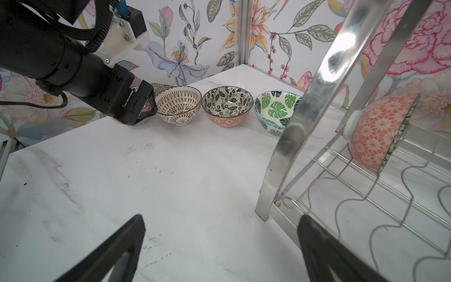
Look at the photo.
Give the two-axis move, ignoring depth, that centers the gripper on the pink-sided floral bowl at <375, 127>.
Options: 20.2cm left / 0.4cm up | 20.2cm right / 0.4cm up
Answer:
20.2cm right / 0.4cm up
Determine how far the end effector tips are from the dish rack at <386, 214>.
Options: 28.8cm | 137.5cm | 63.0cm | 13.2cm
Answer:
28.8cm
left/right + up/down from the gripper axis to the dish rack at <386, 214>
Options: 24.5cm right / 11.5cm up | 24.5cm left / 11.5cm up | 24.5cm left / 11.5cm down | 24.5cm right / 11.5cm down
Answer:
24.5cm right / 11.5cm down
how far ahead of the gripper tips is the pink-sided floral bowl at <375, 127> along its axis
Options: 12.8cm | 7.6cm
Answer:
12.8cm
